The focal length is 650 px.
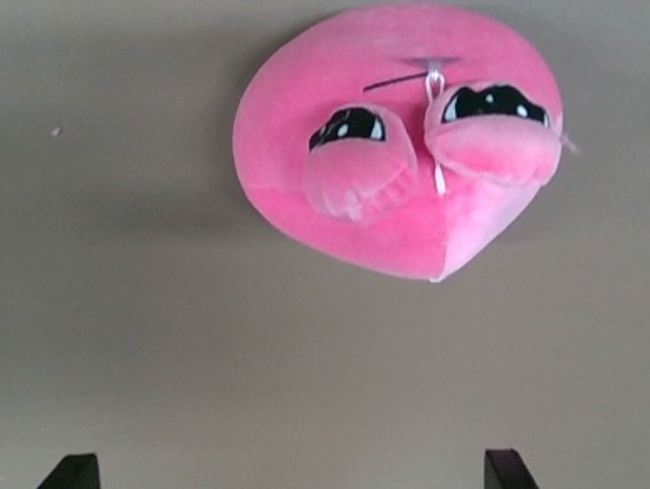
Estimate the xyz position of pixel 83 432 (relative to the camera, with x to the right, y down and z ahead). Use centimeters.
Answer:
(-20.0, 15.5, 54.3)

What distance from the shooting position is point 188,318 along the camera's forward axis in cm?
50.0

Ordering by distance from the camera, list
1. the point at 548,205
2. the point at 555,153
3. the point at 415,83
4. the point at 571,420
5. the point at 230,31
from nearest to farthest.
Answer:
1. the point at 555,153
2. the point at 415,83
3. the point at 230,31
4. the point at 548,205
5. the point at 571,420

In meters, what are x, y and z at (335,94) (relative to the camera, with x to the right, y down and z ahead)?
(0.005, -0.072, 0.309)

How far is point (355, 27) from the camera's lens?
34.2cm

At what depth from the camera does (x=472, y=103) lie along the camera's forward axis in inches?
10.74

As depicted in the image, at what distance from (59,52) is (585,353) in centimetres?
43.9

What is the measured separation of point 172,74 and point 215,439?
0.971 feet

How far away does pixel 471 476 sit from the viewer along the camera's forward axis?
55.1cm

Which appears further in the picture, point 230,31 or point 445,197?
point 230,31

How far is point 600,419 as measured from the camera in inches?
20.71

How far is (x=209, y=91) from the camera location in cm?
43.3

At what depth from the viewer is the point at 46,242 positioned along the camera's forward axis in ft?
1.572

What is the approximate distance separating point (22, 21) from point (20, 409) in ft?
1.008

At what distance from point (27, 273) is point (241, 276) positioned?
16.0cm

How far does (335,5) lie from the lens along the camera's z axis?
0.410 m

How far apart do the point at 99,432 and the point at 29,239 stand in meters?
0.174

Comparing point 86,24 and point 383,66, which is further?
point 86,24

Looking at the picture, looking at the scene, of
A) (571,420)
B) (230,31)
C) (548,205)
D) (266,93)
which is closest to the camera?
(266,93)

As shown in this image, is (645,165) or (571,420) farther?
(571,420)

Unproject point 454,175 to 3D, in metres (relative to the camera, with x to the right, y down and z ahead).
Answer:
(0.059, -0.032, 0.295)

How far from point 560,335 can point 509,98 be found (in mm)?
279

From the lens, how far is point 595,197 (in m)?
0.455
